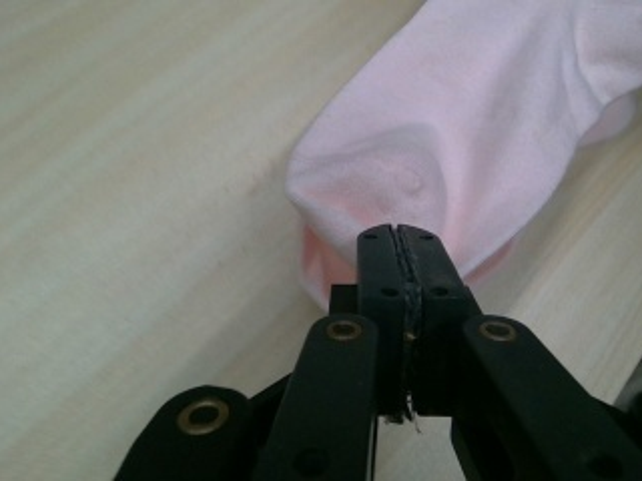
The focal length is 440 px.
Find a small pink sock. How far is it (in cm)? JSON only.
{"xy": [436, 151], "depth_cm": 14.1}
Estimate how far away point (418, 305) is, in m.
0.083
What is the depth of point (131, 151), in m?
0.163
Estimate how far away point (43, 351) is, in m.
0.137
